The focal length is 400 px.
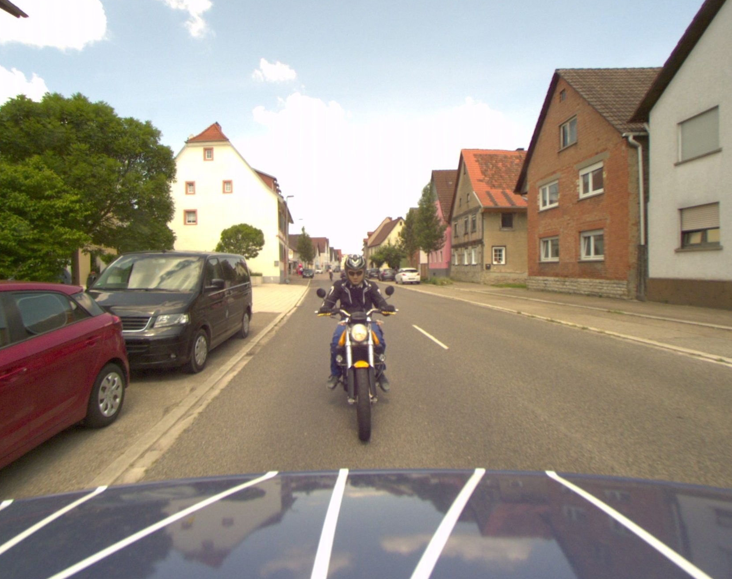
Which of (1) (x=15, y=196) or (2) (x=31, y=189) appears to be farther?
(1) (x=15, y=196)

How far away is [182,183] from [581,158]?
32.2 meters

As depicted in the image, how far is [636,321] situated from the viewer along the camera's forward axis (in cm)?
1160

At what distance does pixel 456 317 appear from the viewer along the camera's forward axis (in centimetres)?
1346

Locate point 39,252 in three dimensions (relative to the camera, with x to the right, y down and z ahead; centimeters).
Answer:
(-752, -86, 881)

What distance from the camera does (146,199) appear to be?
10569mm

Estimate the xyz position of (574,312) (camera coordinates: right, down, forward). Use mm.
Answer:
(6932, 730, 13904)

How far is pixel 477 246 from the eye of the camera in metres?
32.7

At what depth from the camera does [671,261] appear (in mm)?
13633

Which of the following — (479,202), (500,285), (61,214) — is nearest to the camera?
(61,214)

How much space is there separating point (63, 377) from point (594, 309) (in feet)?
49.0

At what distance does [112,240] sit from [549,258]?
19686mm

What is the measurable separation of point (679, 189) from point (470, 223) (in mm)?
21612

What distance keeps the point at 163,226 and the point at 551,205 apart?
2021cm

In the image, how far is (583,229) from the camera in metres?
17.9

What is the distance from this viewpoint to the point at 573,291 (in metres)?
18.8

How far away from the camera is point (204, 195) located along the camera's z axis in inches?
1418

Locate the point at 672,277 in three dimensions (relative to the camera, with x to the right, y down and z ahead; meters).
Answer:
(9.90, -0.43, 13.62)

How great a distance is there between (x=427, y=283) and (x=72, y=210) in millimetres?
29025

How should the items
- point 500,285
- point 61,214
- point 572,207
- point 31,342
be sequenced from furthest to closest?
point 500,285 > point 572,207 > point 61,214 > point 31,342

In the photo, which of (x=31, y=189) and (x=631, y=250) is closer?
(x=31, y=189)

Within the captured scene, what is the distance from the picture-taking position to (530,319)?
41.0ft

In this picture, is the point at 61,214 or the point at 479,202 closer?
the point at 61,214
